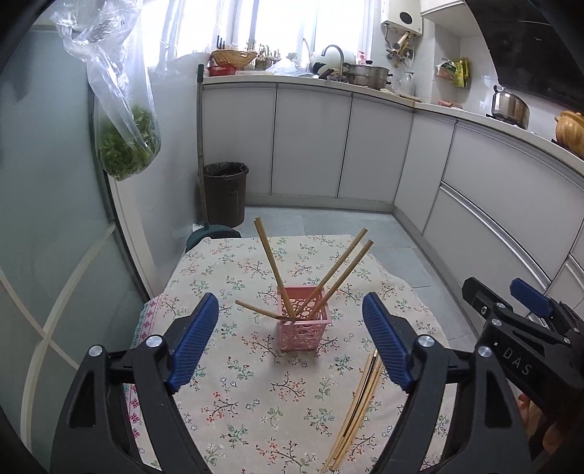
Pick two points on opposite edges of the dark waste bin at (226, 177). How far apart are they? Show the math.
Actual size ≈ 19.8 cm
Edges: (205, 194), (245, 194)
Size in the image = 245 - 205 = 40 px
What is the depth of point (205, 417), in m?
0.240
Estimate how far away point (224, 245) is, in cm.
59.1
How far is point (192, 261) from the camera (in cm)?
53.7
